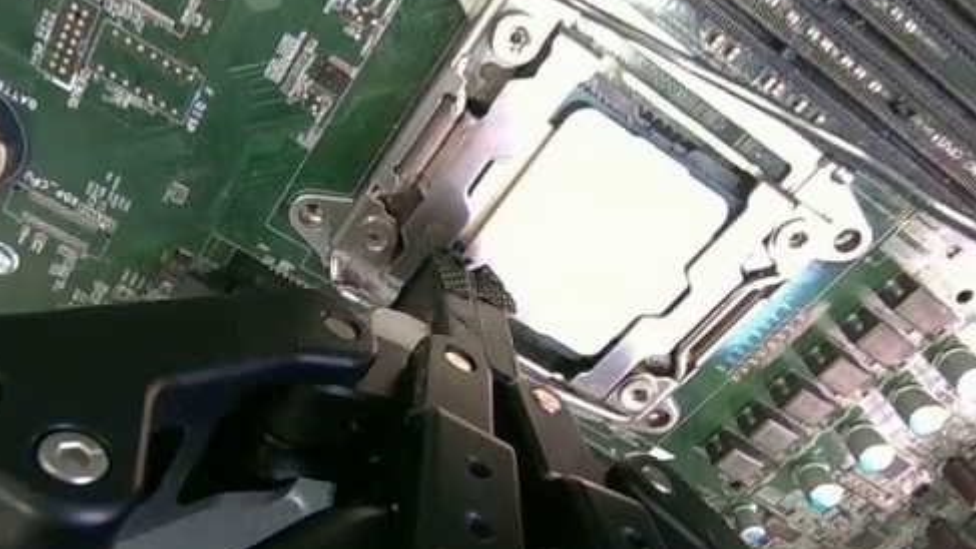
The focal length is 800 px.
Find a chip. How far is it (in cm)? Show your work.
Location: (612, 235)
Endpoints: (530, 326), (663, 153)
Size in pixels = √((663 − 530)² + (326 − 153)²) = 218 px
Actual size ≈ 4.3 cm
Distance from the camera = focal length × actual size ÷ size in pixels = 800 × 4.3 ÷ 218 = 15.8 cm
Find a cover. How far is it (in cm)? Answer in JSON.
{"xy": [802, 235], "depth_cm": 15.6}
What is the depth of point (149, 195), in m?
0.162
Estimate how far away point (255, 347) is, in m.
0.097
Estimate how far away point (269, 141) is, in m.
0.155
